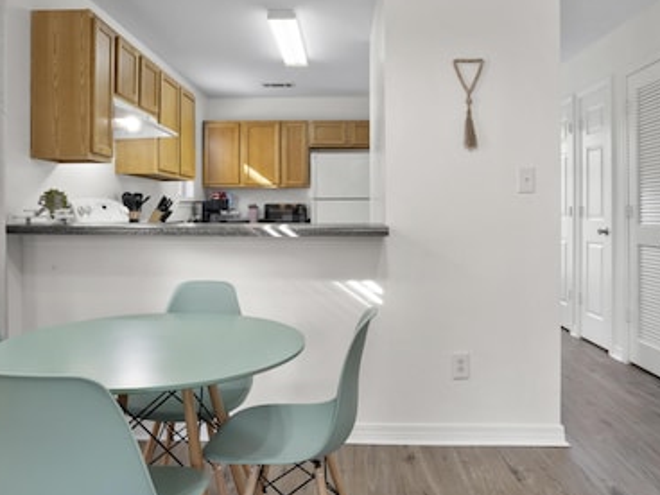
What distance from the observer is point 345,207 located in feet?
18.3

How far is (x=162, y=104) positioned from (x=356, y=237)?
2292 mm

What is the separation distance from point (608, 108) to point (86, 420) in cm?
414

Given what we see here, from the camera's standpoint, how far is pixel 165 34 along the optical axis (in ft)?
13.0

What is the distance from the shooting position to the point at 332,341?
2659mm

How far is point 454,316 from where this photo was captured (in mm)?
2668

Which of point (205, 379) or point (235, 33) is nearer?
point (205, 379)

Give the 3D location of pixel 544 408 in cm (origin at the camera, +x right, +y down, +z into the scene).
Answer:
(103, 77, 267)

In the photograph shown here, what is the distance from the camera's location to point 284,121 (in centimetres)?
594

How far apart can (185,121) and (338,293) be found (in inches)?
118

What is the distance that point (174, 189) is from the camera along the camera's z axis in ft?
17.7

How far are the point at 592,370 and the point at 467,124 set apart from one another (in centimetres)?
216

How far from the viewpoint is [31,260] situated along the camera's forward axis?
264 cm

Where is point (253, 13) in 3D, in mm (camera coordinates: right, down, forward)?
(-508, -1564, 3517)

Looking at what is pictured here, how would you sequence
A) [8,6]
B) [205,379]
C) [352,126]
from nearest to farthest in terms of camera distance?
[205,379] → [8,6] → [352,126]

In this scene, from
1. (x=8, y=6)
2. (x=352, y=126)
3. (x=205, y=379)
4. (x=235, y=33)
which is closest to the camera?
(x=205, y=379)

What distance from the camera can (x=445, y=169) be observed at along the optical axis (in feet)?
8.62

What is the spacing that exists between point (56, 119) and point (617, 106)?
3.70 metres

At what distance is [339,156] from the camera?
556 centimetres

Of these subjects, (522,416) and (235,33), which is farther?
(235,33)

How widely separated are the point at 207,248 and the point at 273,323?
862 mm

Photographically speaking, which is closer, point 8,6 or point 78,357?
point 78,357

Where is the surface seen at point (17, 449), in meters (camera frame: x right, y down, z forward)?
(-0.61, 0.39, 1.07)
